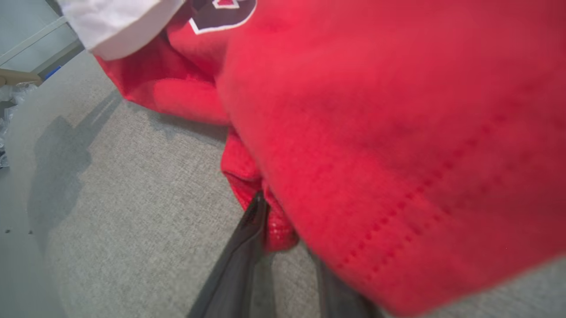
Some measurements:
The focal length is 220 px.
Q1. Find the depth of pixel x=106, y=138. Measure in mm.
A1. 174 mm

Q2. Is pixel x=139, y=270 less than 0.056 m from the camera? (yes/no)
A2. no

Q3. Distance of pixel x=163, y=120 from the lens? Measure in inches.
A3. 6.0 in

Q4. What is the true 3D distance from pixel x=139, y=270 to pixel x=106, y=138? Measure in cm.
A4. 12.6 cm

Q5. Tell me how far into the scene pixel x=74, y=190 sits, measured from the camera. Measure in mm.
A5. 159 mm

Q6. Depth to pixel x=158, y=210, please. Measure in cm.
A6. 11.7 cm

